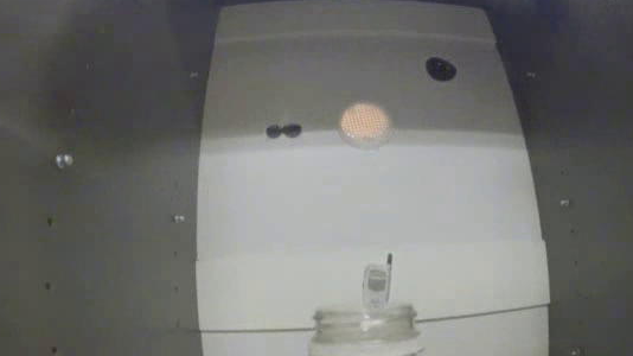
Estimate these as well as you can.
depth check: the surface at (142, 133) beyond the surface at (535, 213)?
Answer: no
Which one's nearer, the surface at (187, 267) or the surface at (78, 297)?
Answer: surface at (78, 297)
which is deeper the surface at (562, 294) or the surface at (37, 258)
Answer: surface at (562, 294)
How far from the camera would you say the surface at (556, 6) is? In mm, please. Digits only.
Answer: 288
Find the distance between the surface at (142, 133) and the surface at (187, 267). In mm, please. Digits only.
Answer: 152
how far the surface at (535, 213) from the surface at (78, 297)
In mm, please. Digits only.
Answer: 431
